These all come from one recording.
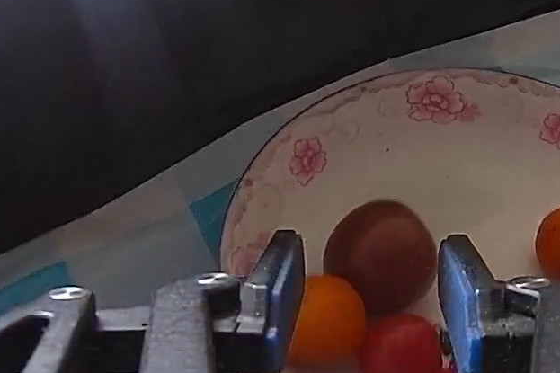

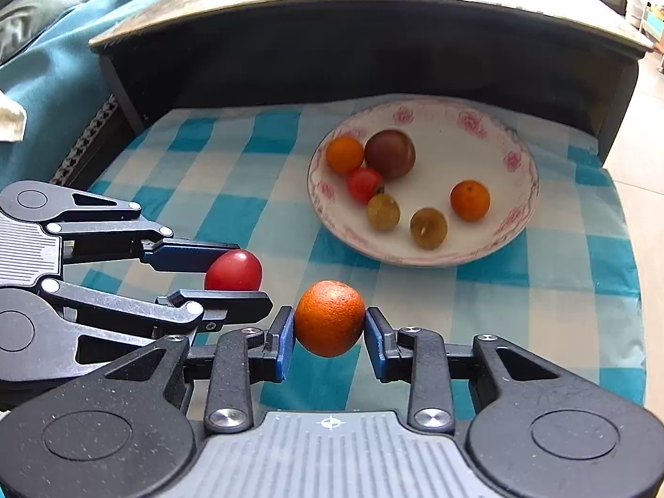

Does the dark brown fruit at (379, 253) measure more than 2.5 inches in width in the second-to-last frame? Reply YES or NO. NO
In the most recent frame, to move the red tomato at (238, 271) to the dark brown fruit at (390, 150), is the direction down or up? Up
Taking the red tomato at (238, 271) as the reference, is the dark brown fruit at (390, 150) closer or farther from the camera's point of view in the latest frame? Farther
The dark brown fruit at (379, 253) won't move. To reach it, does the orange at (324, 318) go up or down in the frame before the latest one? Up
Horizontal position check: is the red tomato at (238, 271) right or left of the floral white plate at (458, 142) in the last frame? Left
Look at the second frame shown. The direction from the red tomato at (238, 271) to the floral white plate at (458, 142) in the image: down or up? Up
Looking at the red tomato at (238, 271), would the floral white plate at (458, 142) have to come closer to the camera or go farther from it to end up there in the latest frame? Closer
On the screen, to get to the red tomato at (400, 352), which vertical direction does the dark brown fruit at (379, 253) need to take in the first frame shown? Down
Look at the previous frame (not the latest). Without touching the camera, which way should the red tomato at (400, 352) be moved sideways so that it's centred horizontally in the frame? Left
